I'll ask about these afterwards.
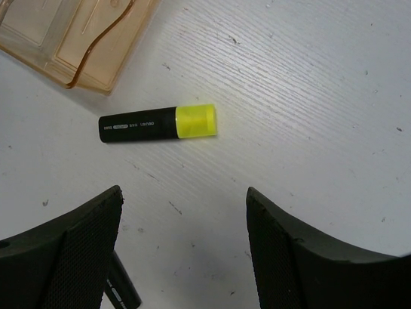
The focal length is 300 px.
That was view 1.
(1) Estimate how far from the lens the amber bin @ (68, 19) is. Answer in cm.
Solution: 27.3
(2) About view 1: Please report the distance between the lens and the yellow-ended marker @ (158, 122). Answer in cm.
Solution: 25.0
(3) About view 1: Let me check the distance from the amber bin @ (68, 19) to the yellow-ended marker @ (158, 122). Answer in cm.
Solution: 13.5
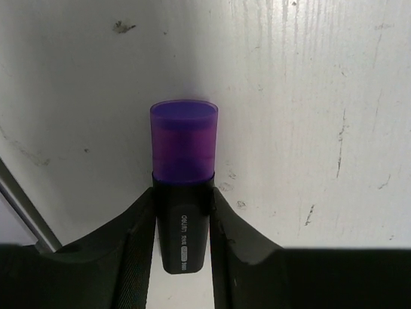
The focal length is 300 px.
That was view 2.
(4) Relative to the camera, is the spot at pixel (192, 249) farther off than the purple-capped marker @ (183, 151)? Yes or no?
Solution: Yes.
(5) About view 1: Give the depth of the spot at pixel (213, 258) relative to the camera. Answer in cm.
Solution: 26.4
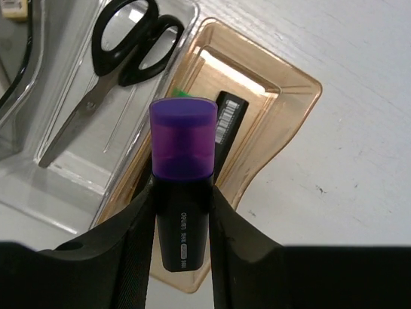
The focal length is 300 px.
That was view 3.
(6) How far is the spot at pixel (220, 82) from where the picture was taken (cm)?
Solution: 23.4
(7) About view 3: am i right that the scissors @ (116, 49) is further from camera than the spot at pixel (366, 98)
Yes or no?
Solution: No.
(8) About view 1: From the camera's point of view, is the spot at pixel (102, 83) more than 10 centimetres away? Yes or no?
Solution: Yes.
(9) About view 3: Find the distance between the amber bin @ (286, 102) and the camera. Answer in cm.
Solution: 22.1
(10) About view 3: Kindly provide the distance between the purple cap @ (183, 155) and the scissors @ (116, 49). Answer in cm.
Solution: 11.2
